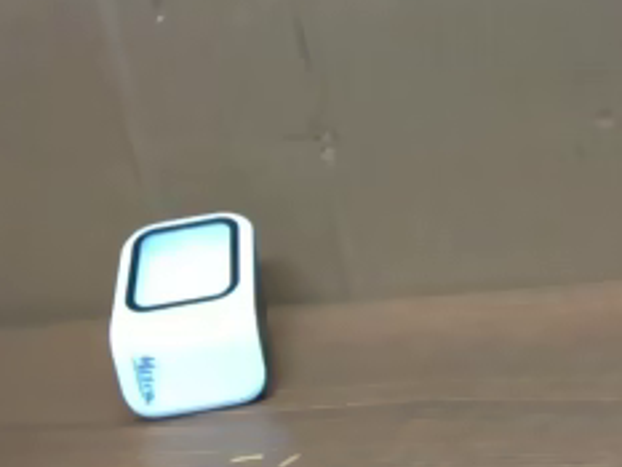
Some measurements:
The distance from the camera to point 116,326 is 53.5 cm.
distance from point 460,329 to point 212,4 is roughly 27.9 cm
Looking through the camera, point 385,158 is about 62.1 cm away.
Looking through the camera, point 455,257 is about 63.4 cm away.
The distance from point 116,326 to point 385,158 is 22.1 cm.
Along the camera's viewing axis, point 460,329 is 58.1 cm out.
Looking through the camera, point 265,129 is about 63.6 cm away.
